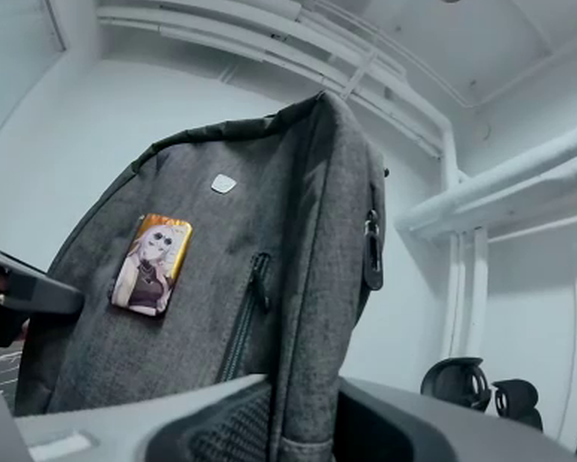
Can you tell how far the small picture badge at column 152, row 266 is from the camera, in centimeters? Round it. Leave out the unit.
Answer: 15
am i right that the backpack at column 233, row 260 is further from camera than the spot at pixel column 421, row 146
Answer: No.
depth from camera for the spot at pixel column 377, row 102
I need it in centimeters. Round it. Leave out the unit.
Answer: 151
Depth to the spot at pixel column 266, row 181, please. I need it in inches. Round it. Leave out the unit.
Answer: 7
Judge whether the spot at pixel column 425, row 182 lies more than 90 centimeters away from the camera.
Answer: Yes.
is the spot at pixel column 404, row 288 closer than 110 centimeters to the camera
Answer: No.
